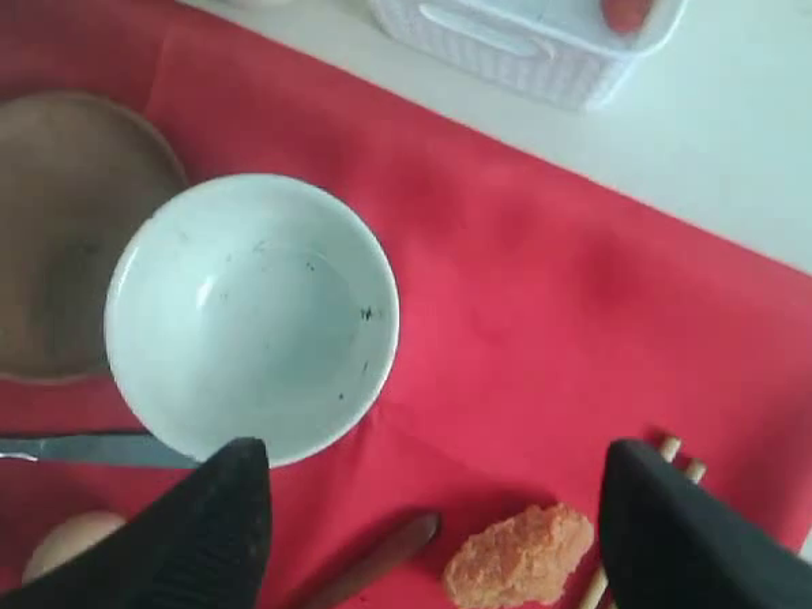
Input: Right or left: which direction should I push the egg at pixel (76,534) to close its gap with the photo's centre line?
Output: right
Input: Pushing the white ceramic bowl at pixel (252,305) from its left side in the image, would it travel toward the middle or the edge of the photo?
Output: the middle
